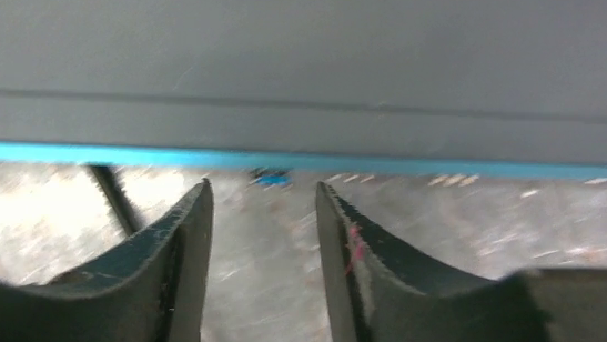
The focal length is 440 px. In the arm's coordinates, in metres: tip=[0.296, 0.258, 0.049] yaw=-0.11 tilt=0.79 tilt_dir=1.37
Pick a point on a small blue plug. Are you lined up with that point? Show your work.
Small blue plug: pixel (272, 177)
Where the gripper would land if lowered vertically: (256, 176)
Gap right in the picture ≈ 0.003 m
Gap up in the picture ≈ 0.005 m
Picture right, in the arm's axes = (cos(yaw), sin(yaw)) = (cos(-0.11), sin(-0.11)) = (0.994, -0.110)
Picture up, in the arm's axes = (-sin(yaw), cos(yaw)) = (0.110, 0.994)
Move = gap right * picture right + gap up * picture up = 0.003 * (0.994, -0.110) + 0.005 * (0.110, 0.994) = (0.004, 0.005) m
Goal = tip + move = (0.296, 0.258) + (0.004, 0.005) = (0.300, 0.263) m
Distance to move = sqrt(0.004^2 + 0.005^2) = 0.006 m
Lined up (within 0.02 m)? 0.006 < 0.02, so yes
